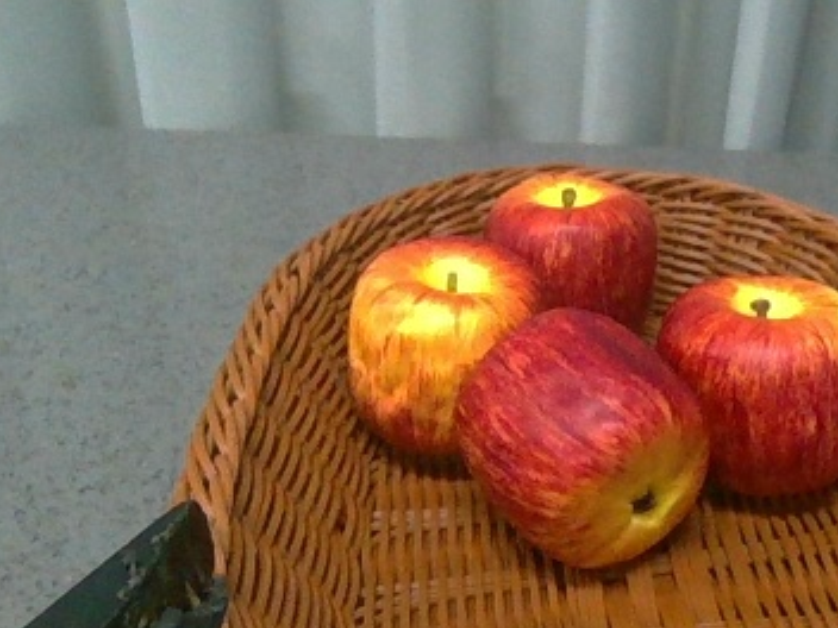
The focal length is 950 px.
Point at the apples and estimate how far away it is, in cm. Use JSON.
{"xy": [582, 436], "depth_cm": 25.3}
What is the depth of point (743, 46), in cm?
62.9
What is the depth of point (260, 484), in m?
0.26
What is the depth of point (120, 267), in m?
0.48
